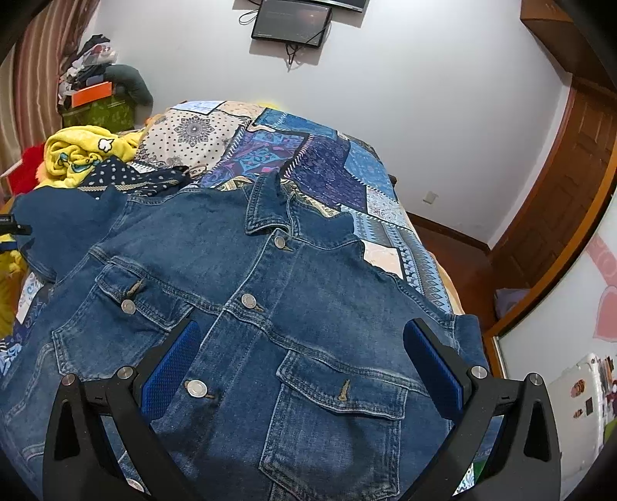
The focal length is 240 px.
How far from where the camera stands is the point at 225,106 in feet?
1.970

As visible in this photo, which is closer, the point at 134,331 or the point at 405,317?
the point at 134,331

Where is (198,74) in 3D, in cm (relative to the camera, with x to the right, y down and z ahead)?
(-64.3, -113.5, 106.3)

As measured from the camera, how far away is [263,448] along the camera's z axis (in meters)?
0.127

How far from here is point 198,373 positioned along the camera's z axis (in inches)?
6.34

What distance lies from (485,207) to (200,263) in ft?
6.978

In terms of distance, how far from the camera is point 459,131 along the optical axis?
117.2 cm

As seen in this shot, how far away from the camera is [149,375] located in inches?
2.46

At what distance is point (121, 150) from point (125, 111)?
121.4cm

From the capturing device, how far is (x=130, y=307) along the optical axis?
184 millimetres

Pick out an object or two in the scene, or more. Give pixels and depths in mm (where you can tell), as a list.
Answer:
- patchwork-quilted bed [328,165]: 562 mm
- wooden door [570,162]
- blue denim jacket [269,308]: 232 mm

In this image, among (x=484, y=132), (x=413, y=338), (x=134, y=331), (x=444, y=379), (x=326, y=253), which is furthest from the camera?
(x=484, y=132)

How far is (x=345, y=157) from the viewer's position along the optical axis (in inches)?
24.49

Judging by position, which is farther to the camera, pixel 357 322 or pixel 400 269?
pixel 400 269

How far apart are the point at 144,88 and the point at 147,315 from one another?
1.647 metres

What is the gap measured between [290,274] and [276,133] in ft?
1.569

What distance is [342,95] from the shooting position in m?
1.158

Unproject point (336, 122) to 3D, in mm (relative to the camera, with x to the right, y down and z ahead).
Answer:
(221, -814, 1285)
